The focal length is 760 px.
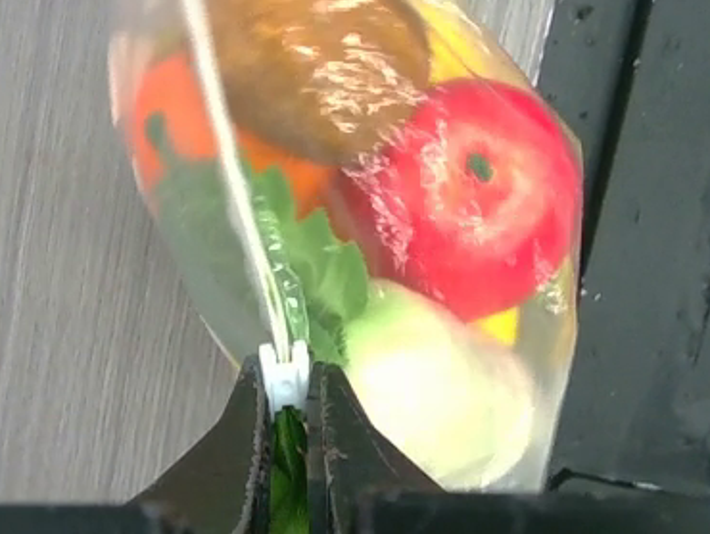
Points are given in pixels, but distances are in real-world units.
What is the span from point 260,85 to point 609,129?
227 mm

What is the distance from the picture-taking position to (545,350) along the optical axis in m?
0.235

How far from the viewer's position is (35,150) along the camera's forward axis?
0.355 meters

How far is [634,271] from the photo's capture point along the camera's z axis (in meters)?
0.357

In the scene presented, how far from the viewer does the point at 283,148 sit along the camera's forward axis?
0.187 meters

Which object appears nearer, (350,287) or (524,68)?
(350,287)

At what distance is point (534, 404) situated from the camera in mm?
224

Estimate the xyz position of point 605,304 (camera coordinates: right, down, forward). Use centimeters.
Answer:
(11.7, 1.8, 35.9)

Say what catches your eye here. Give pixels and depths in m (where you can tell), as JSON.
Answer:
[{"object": "zipper", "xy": [233, 171]}, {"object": "bag", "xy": [352, 181], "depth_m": 0.193}]

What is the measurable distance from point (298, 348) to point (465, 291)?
83mm

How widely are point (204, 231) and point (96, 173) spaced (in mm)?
193

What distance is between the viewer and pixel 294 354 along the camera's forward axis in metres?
0.141

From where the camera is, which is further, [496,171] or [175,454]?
[175,454]

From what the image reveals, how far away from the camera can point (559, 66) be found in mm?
365

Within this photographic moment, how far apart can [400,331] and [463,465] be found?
4.3 centimetres

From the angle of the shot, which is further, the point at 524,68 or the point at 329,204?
the point at 524,68

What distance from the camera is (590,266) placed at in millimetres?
358

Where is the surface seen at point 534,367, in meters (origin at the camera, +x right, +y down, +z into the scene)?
(0.053, 0.030, 0.227)
